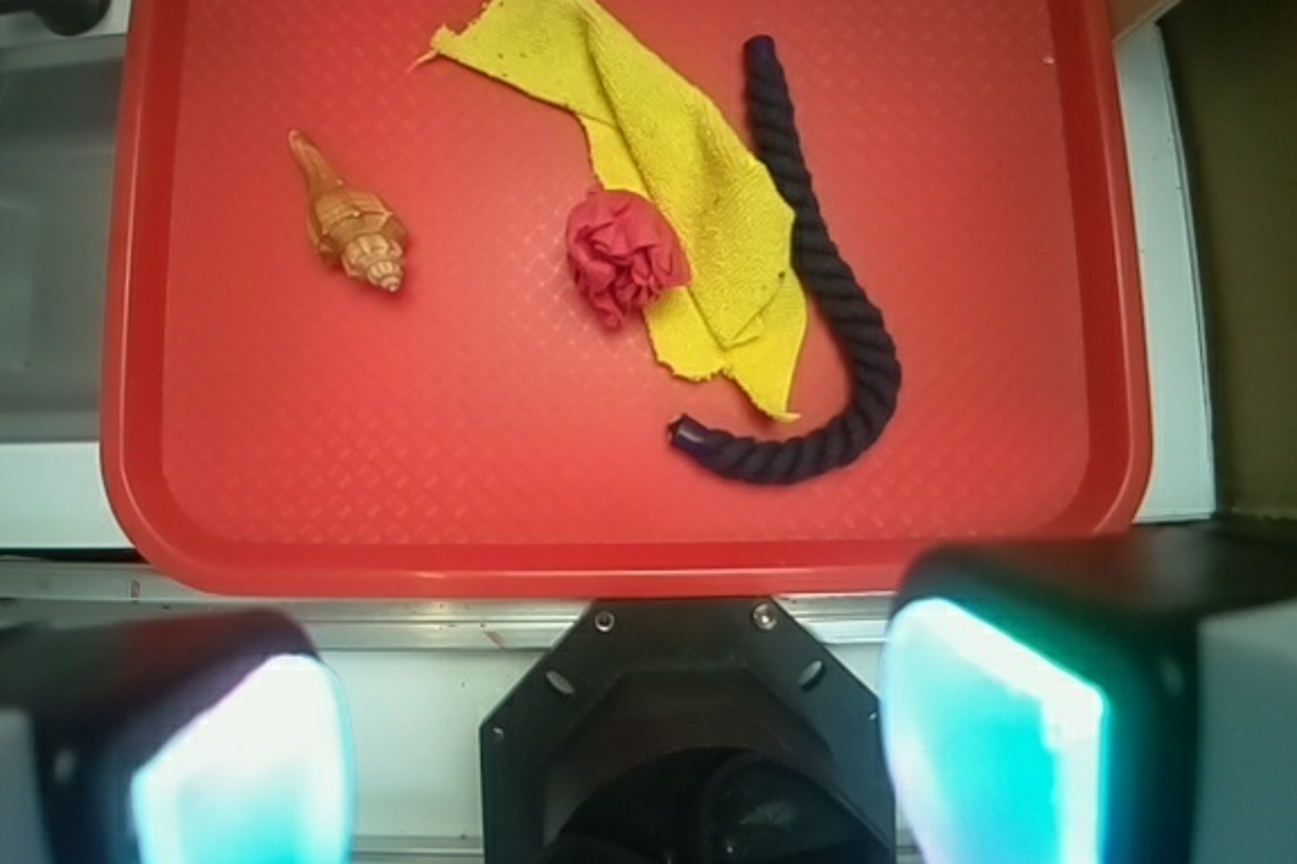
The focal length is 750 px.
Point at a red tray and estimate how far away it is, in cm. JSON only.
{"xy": [614, 519], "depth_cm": 30.4}
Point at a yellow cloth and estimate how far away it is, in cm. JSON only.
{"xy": [671, 179], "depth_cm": 30.7}
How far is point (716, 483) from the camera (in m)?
0.304
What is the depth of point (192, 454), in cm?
30.6
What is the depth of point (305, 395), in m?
0.309
